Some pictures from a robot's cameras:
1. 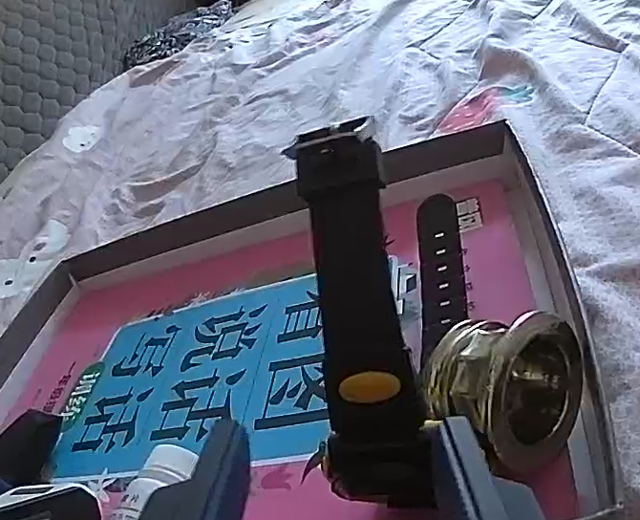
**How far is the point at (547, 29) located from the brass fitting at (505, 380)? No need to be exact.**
It comes to 468 mm.

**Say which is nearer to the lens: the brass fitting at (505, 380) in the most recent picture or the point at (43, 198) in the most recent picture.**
The brass fitting at (505, 380) in the most recent picture is in front.

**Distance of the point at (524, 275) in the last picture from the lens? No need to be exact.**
That's 226 mm.

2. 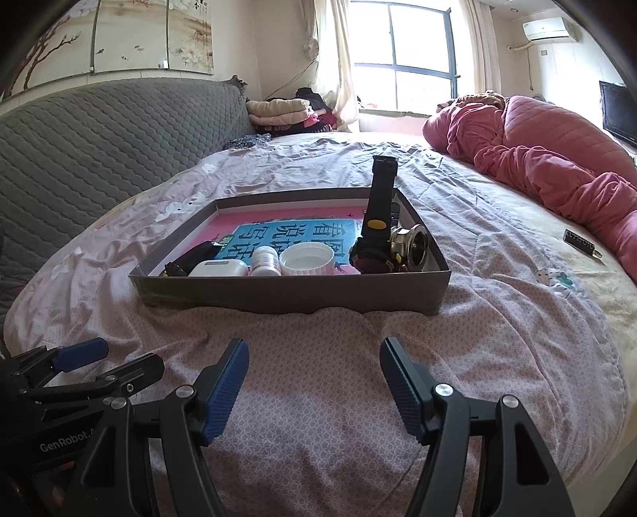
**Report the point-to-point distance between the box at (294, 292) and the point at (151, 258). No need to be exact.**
The distance is about 192 mm.

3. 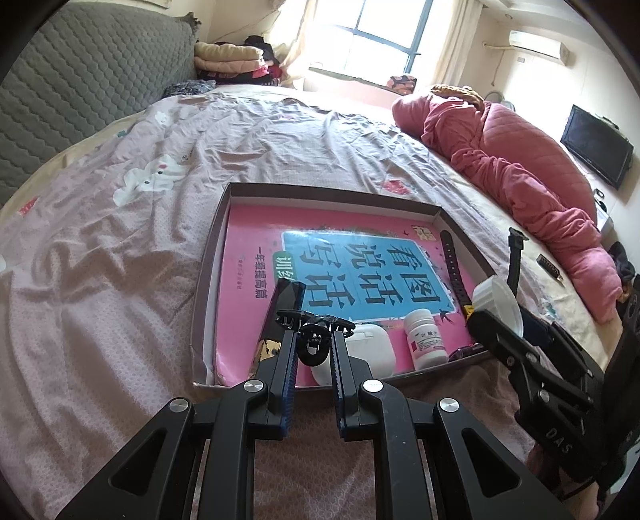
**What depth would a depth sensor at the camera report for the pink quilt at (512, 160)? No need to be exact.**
Somewhere near 607 mm.

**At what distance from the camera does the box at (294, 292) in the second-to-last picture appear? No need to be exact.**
It's roughly 183 mm from the lens.

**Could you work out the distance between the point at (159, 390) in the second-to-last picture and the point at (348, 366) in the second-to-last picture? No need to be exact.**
The distance is about 139 mm.

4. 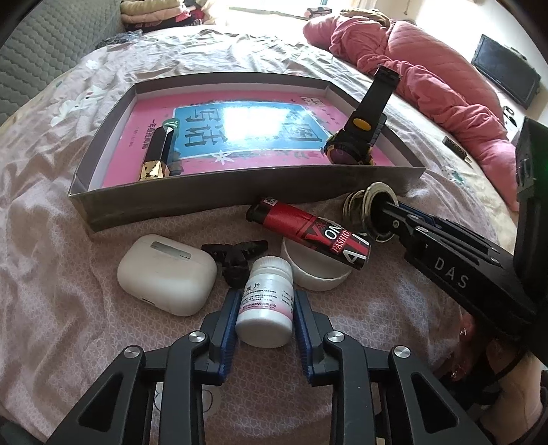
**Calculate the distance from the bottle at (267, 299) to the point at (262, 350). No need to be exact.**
Approximately 32 mm.

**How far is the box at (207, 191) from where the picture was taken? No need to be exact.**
Estimated at 129 mm.

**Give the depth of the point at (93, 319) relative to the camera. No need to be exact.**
Roughly 84 mm.

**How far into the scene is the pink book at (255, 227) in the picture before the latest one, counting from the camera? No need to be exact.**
Its depth is about 253 mm.

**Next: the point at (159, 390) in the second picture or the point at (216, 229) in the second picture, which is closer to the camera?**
The point at (159, 390) in the second picture is closest.

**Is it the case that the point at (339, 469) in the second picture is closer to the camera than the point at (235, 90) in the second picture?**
yep

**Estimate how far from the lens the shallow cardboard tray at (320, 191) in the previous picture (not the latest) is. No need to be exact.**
Estimated at 289 mm.

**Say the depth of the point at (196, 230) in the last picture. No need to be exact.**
Estimated at 138 mm.

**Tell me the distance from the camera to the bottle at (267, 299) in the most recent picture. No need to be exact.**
95 mm, roughly.

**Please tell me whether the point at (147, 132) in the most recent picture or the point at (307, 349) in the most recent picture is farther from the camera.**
It would be the point at (147, 132) in the most recent picture.

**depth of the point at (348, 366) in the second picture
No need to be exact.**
155 mm from the camera.

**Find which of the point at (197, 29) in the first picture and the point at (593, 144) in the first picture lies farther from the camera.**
That would be the point at (197, 29) in the first picture.

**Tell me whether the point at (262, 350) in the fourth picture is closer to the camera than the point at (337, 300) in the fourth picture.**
yep

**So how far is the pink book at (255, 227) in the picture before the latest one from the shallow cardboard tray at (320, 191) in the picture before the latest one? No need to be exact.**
Roughly 93 mm.

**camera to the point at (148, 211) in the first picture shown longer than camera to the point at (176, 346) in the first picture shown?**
yep

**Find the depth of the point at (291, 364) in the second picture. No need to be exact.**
Estimated at 160 mm.

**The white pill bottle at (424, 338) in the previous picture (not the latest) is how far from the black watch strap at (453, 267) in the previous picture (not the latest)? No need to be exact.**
Around 140 mm, point to point.

